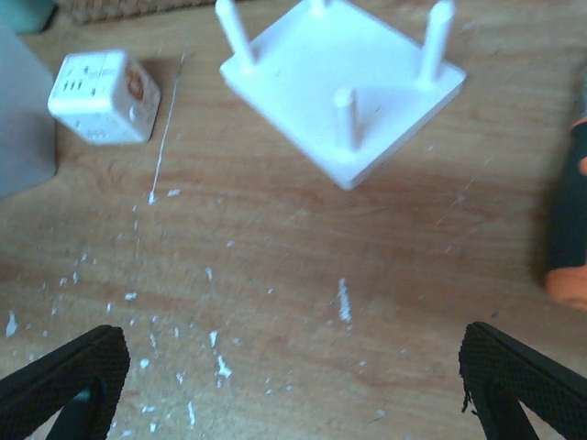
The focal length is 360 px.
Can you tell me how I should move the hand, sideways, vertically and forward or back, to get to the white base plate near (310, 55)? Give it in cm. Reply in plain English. Looks like 1.1 cm to the right, 6.1 cm up and 24.9 cm forward.
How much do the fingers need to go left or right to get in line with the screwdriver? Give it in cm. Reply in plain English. Around 15.1 cm to the right.
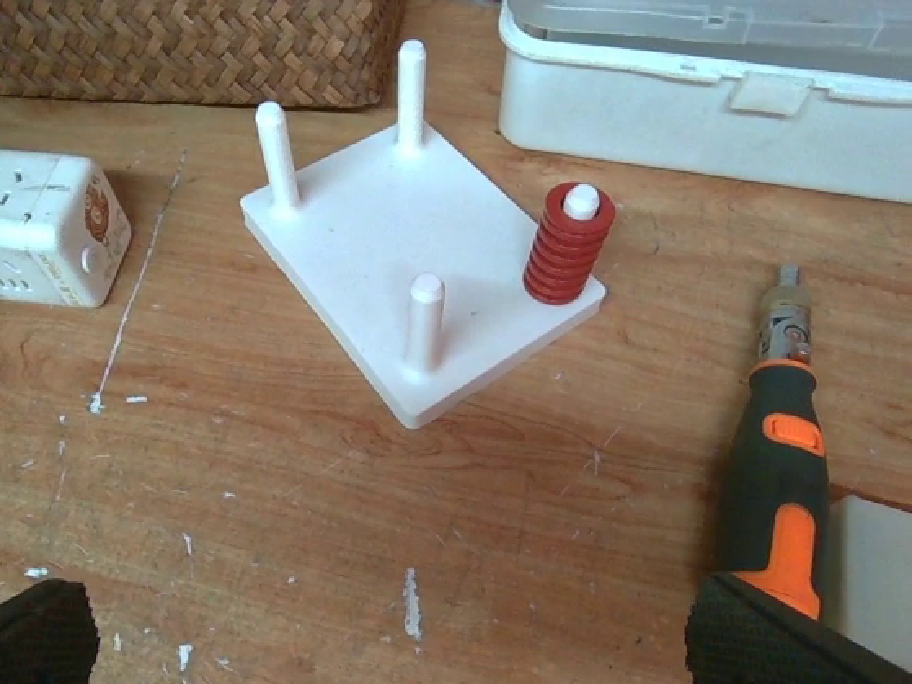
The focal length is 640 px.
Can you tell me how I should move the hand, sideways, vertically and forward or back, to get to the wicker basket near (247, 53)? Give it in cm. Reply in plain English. Looks like 8.4 cm to the left, 8.1 cm up and 32.5 cm forward.
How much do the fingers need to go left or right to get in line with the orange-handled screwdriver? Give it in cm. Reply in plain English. Around 14.7 cm to the right.
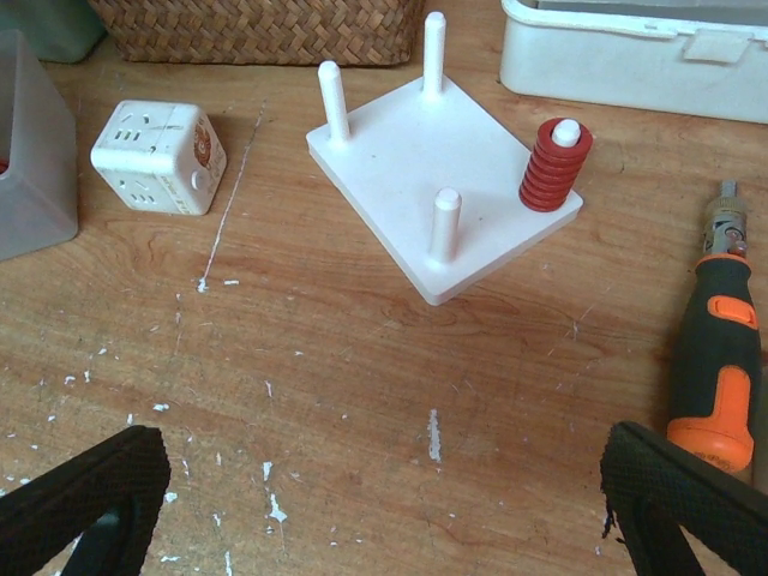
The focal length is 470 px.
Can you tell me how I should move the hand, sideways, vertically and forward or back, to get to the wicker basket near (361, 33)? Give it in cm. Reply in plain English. Looks like 2.1 cm to the left, 8.5 cm up and 32.3 cm forward.
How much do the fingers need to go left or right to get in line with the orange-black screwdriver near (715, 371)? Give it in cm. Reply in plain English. Around 15.9 cm to the right.
